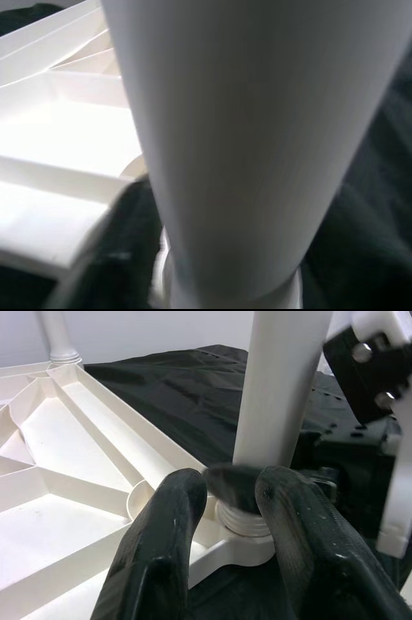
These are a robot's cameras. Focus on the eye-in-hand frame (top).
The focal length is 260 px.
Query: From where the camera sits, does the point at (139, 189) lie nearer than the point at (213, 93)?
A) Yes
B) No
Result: B
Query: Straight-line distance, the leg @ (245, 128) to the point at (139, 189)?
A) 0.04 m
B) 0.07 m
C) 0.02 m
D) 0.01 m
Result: A
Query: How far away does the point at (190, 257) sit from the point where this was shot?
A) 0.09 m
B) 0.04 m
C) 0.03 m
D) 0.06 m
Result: D
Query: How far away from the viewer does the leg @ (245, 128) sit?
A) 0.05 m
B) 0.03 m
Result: A
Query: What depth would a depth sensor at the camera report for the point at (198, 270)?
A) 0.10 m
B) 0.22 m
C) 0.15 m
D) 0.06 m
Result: D
